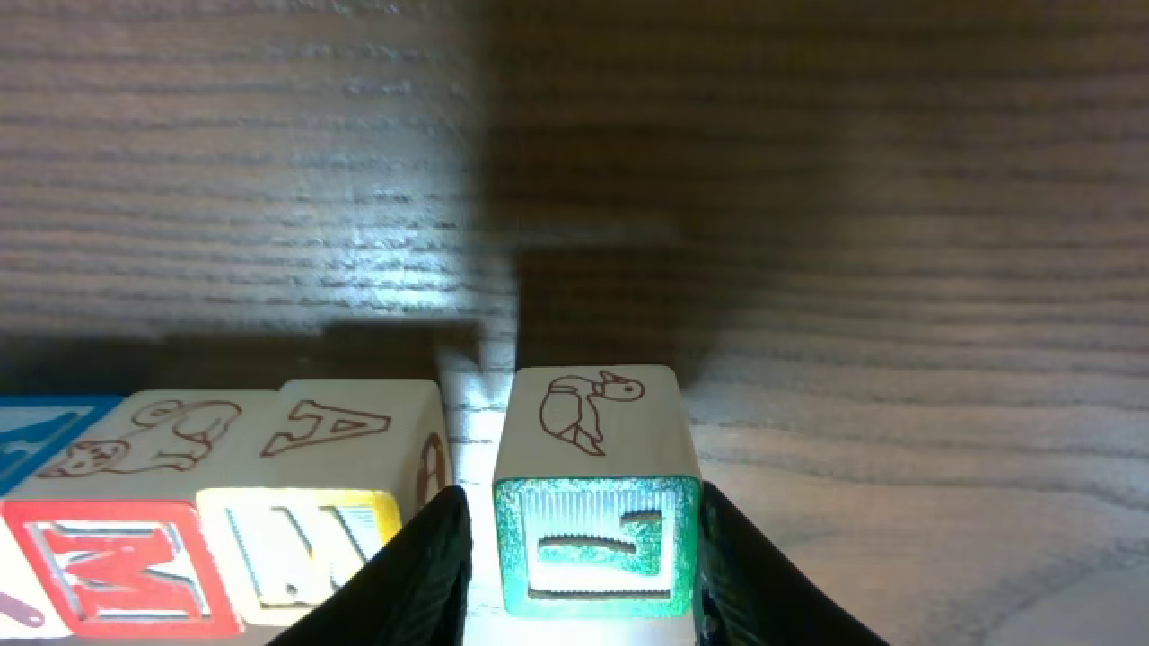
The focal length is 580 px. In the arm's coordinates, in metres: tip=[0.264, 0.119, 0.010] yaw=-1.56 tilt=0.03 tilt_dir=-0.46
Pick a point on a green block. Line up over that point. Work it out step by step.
Green block: at (593, 537)
Spot straight below the gripper: (567, 534)
Gap right in the picture ≈ 0.004 m
Gap up in the picture ≈ 0.007 m
Picture right, in the arm's axes = (cos(yaw), sin(yaw)) = (cos(-1.56), sin(-1.56)) = (0.011, -1.000)
Picture up, in the arm's axes = (-sin(yaw), cos(yaw)) = (1.000, 0.011)
Move = gap right * picture right + gap up * picture up = 0.004 * (0.011, -1.000) + 0.007 * (1.000, 0.011) = (0.007, -0.004) m
Goal = tip + move = (0.264, 0.119) + (0.007, -0.004) = (0.271, 0.115) m
Length of the move = sqrt(0.007^2 + (-0.004)^2) = 0.008 m
Lined up to begin with (within 0.02 m)? 0.008 < 0.02, so yes
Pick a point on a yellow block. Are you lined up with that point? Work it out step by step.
Yellow block: at (324, 537)
Spot straight below the gripper: (567, 534)
Gap right in the picture ≈ -0.036 m
Gap up in the picture ≈ 0.005 m
Picture right, in the arm's axes = (cos(yaw), sin(yaw)) = (cos(-1.56), sin(-1.56)) = (0.011, -1.000)
Picture up, in the arm's axes = (-sin(yaw), cos(yaw)) = (1.000, 0.011)
Move = gap right * picture right + gap up * picture up = -0.036 * (0.011, -1.000) + 0.005 * (1.000, 0.011) = (0.005, 0.036) m
Goal = tip + move = (0.264, 0.119) + (0.005, 0.036) = (0.269, 0.155) m
Length of the move = sqrt(0.005^2 + 0.036^2) = 0.036 m
Lined up (within 0.02 m)? 0.036 >= 0.02, so no
